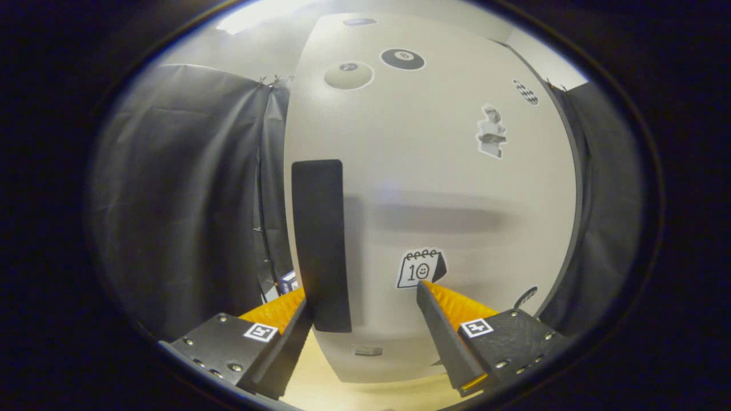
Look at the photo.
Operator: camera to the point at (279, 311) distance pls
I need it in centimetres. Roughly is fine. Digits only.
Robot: 9
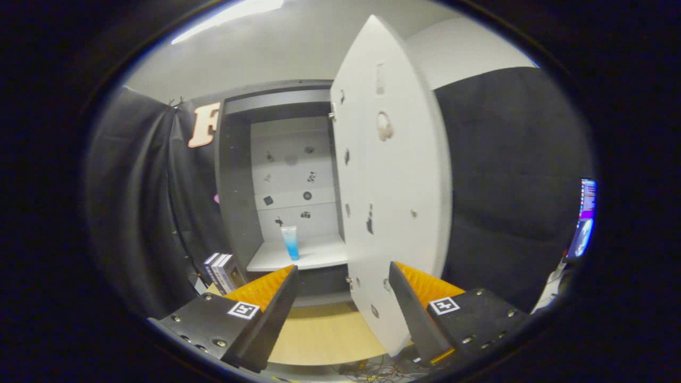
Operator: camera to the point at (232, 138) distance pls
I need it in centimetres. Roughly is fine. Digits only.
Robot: 45
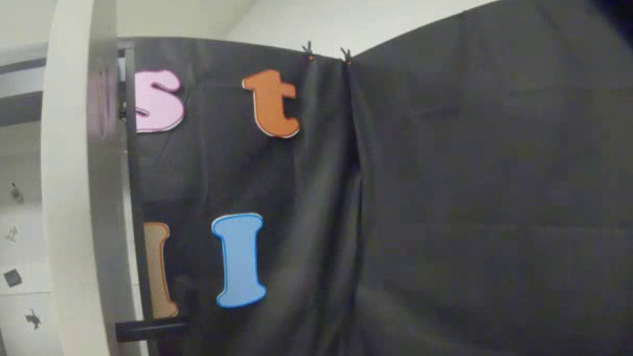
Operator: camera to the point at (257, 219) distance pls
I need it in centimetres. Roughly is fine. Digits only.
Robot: 99
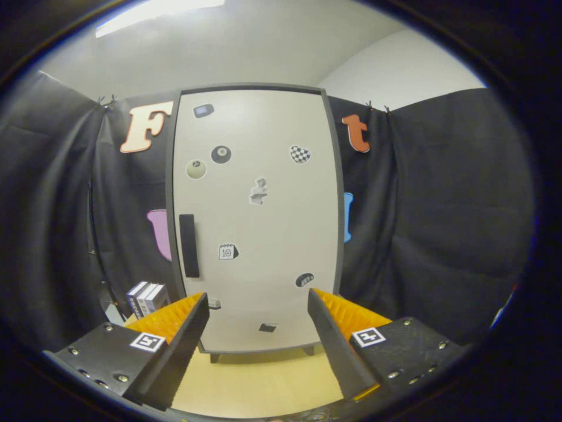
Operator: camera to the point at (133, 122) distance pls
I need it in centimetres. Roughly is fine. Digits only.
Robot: 68
